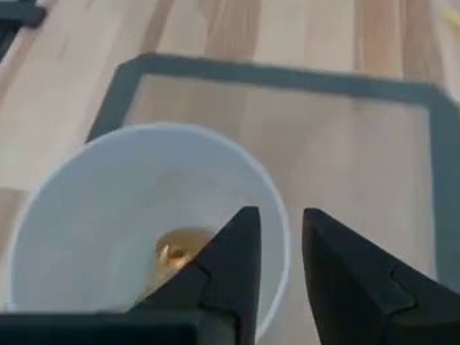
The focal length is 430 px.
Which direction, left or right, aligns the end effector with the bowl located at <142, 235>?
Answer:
The answer is left.
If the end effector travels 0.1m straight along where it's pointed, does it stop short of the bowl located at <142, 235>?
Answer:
Yes.
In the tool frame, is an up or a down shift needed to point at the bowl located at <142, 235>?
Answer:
The gripper should go down.
